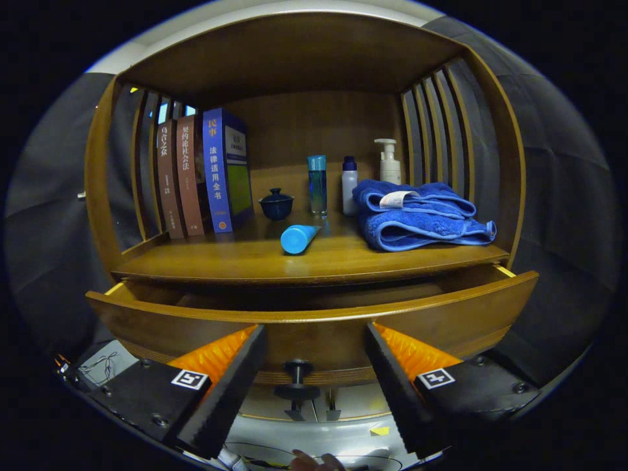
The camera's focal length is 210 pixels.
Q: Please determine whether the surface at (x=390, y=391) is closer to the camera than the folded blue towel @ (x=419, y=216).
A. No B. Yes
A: B
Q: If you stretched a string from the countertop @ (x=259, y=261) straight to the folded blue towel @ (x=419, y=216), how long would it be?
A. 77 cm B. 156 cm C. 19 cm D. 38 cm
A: C
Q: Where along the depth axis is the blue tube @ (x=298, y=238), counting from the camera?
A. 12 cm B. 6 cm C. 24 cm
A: C
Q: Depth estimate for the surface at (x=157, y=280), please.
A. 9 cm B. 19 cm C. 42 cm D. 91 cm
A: B
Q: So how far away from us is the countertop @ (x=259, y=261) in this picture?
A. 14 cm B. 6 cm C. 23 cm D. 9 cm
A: C
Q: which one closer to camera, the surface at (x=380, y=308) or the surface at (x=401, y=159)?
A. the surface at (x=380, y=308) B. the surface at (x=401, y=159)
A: A
